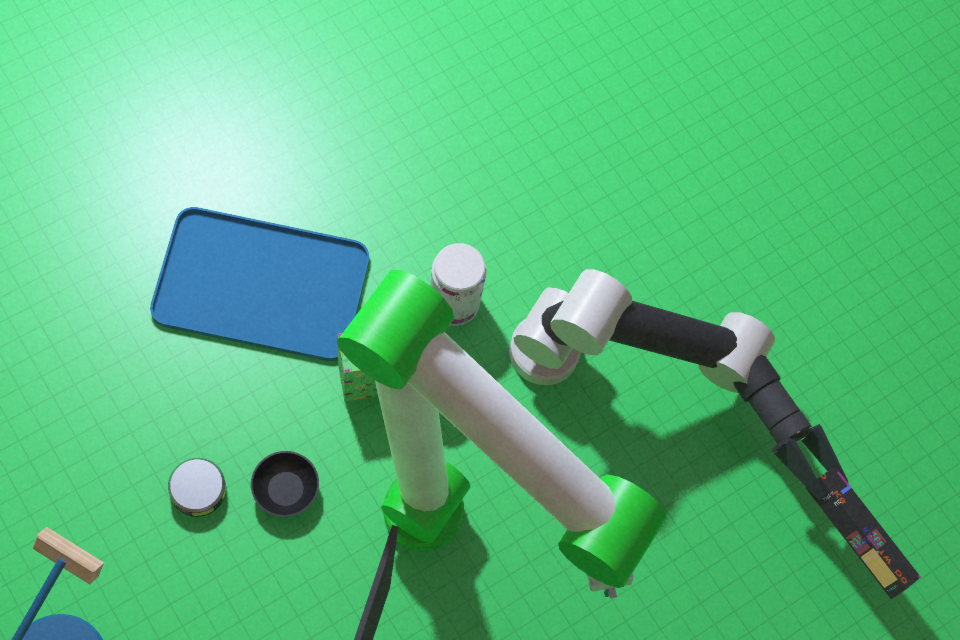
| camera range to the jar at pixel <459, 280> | 2.3 meters. |
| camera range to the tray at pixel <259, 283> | 2.5 meters. |
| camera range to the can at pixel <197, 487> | 2.3 meters. |
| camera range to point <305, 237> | 2.5 meters. |
